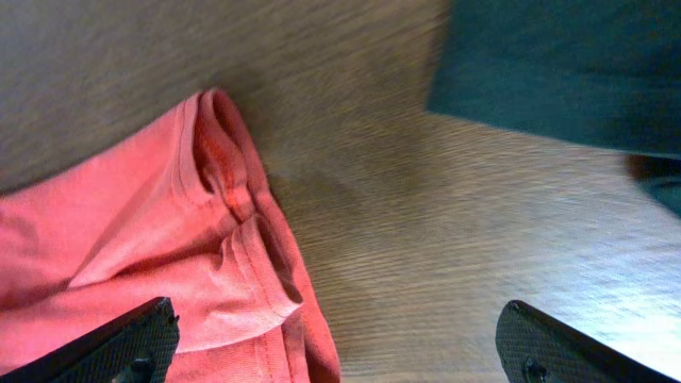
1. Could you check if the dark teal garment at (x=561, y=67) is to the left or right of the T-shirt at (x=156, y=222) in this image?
right
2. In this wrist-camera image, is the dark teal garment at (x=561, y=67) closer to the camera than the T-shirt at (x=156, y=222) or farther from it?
closer
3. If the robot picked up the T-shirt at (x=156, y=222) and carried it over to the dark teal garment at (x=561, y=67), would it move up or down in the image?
up
